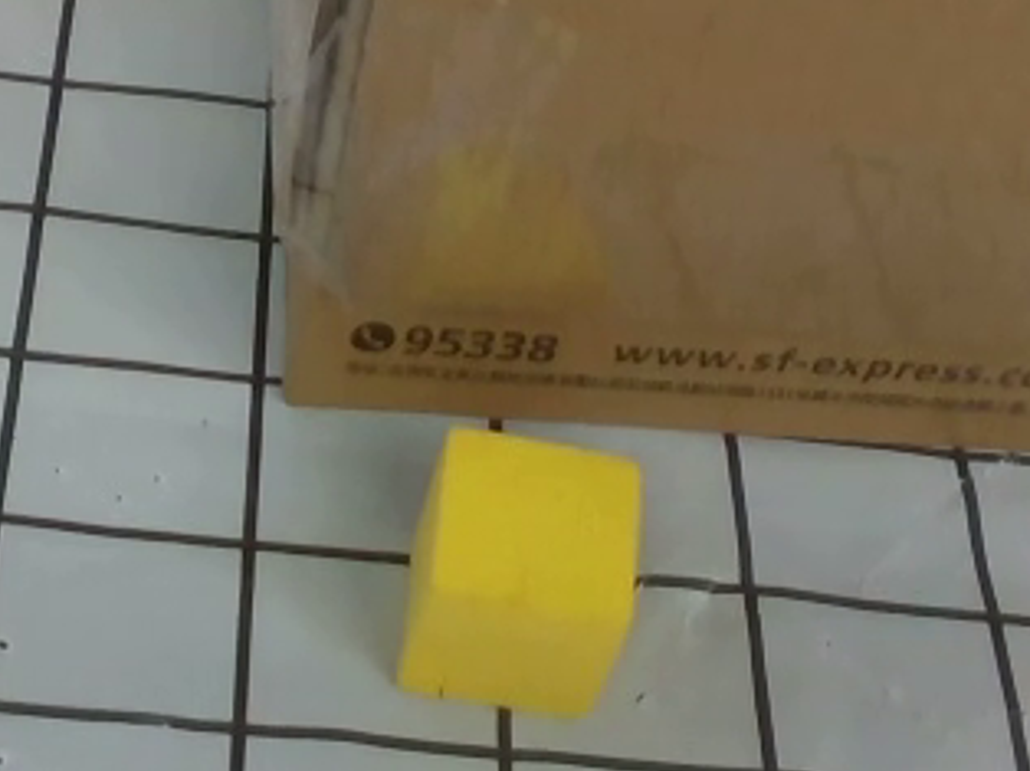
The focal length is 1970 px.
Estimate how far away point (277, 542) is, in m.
0.385
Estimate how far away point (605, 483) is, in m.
0.353
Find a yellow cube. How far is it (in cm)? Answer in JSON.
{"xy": [523, 565], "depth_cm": 34.2}
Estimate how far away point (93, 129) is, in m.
0.445
